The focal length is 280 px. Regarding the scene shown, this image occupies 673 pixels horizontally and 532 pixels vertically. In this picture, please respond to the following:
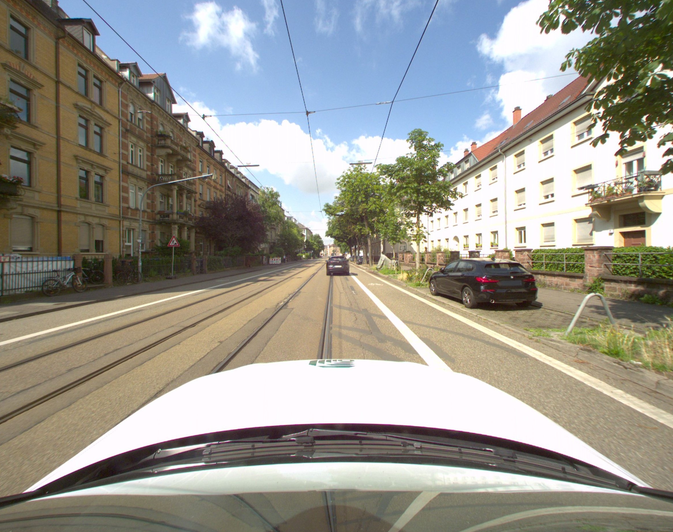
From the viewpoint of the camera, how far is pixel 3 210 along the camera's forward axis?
1365 centimetres

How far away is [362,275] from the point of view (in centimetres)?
2139

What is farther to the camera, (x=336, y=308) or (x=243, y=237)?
(x=243, y=237)

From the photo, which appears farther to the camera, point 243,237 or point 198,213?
point 198,213

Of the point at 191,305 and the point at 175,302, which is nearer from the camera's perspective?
the point at 191,305

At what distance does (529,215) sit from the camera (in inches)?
840

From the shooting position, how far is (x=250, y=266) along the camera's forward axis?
36.7 meters

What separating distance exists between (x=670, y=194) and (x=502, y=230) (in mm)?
12167

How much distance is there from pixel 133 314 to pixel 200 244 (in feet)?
104

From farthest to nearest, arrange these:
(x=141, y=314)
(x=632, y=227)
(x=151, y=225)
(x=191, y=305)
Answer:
(x=151, y=225)
(x=632, y=227)
(x=191, y=305)
(x=141, y=314)

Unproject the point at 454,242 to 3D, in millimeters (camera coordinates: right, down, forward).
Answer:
(14578, -2920, 34878)

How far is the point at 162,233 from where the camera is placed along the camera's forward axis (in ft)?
89.8

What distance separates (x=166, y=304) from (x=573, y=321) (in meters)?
11.2

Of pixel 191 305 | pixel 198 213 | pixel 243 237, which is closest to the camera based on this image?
pixel 191 305

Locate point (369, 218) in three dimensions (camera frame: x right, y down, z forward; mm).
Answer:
(4223, -6161, 36555)

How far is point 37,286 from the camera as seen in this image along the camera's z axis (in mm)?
10222

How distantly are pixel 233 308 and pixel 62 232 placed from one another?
17.1 m

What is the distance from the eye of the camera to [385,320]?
21.5ft

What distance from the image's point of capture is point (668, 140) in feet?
13.4

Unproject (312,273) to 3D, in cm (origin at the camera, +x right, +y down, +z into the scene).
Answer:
(-212, 64, 2413)

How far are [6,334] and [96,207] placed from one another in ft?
59.5

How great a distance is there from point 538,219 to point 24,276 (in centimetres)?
2828

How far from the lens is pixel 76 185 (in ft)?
58.2
